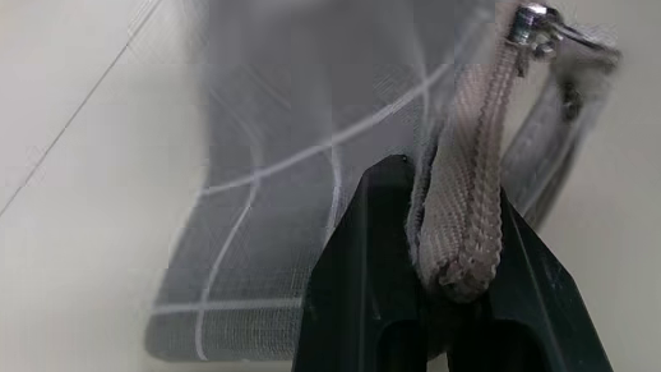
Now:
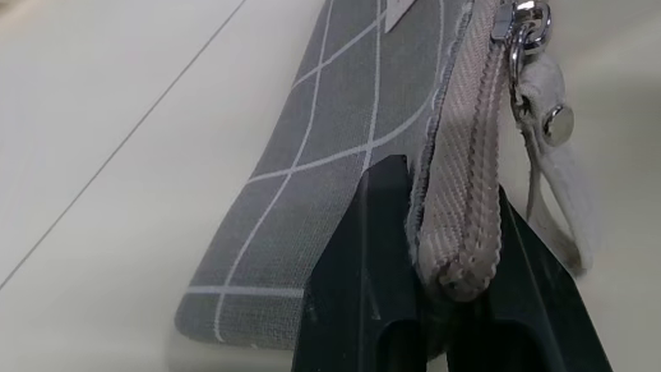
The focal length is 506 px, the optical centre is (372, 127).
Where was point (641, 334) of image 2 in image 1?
hidden
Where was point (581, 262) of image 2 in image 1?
hidden
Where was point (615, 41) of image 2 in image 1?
hidden
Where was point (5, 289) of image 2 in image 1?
out of view
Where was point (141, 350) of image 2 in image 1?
out of view
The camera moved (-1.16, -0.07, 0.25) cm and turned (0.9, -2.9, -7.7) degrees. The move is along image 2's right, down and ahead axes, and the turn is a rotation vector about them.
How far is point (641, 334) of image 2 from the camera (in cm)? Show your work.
Match in image 1: hidden, so can't triangulate
Depth ≈ 10.5 cm
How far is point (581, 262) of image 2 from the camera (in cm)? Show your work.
Match in image 1: hidden, so can't triangulate
Depth ≈ 11.9 cm
